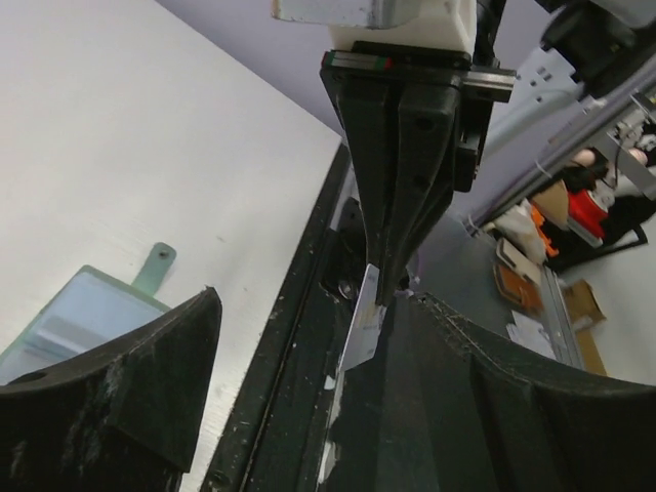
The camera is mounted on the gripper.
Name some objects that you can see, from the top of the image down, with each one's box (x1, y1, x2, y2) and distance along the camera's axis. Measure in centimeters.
1. brown cardboard box: [531, 180, 569, 230]; 98.2 cm
2. brown cardboard box: [563, 280, 606, 331]; 247.4 cm
3. white paper sheet: [506, 312, 556, 360]; 71.9 cm

